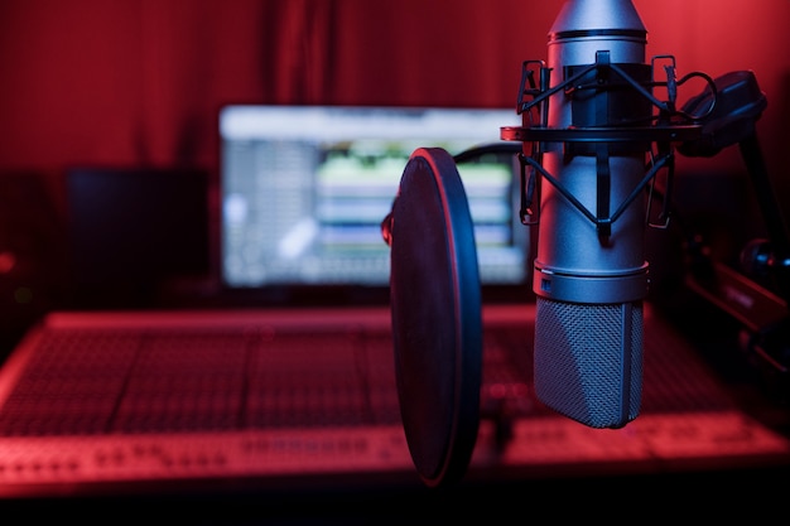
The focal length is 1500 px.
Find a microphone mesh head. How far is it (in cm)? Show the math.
Location: (589, 360)
Edges: (565, 302), (613, 426)
Span in pixels = sqrt((613 - 565)^2 + (426 - 302)^2) = 133 px
Real span ≈ 6.5 cm
Depth = focal length * real span / span in pixels = 1500 * 6.5 / 133 = 73.3 cm
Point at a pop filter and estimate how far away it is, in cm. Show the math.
Location: (436, 317)
Edges: (428, 148), (443, 483)
Span in pixels = sqrt((443 - 428)^2 + (483 - 148)^2) = 335 px
Real span ≈ 15.5 cm
Depth = focal length * real span / span in pixels = 1500 * 15.5 / 335 = 69.4 cm
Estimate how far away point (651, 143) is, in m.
0.719
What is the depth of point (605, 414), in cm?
72.5
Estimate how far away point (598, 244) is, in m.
0.715
